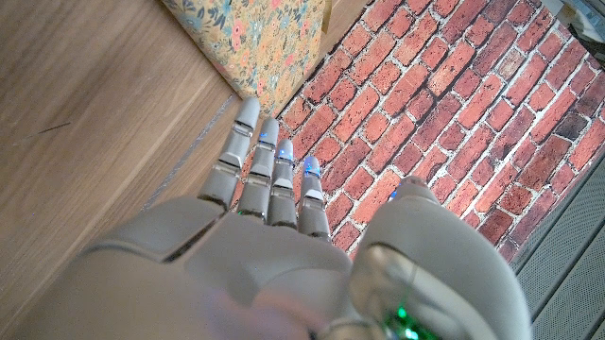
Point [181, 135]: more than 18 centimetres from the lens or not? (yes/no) yes
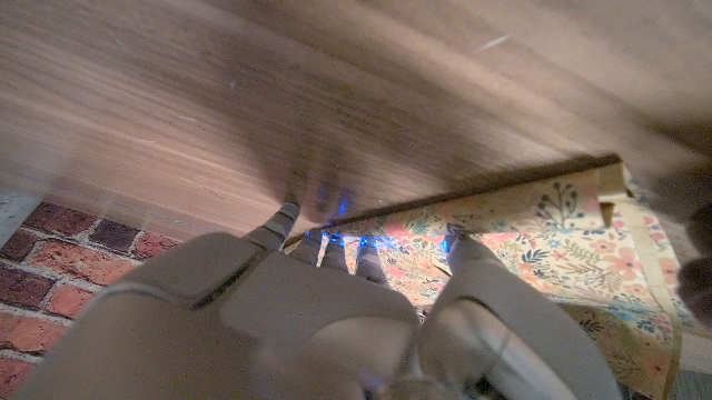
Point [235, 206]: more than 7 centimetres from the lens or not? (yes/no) yes
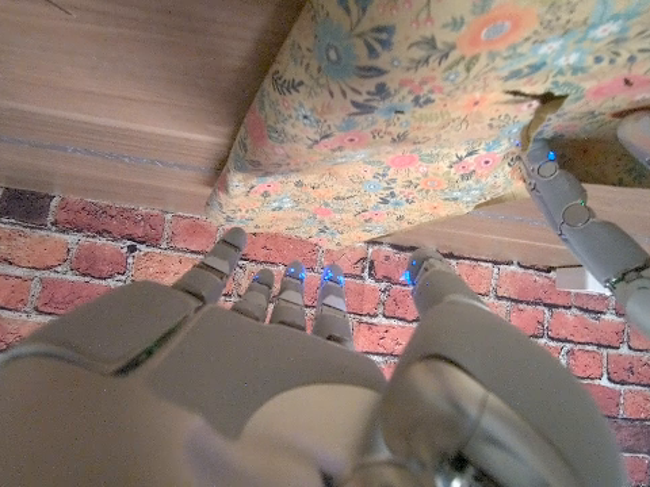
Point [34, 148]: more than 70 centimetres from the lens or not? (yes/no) no
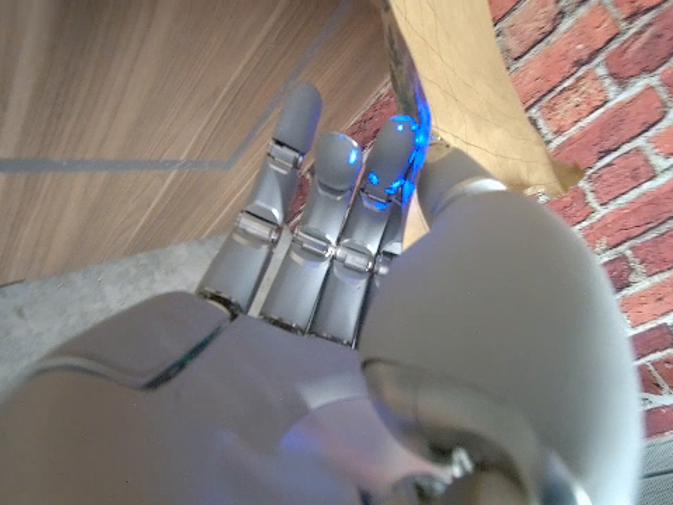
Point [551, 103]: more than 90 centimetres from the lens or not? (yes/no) no
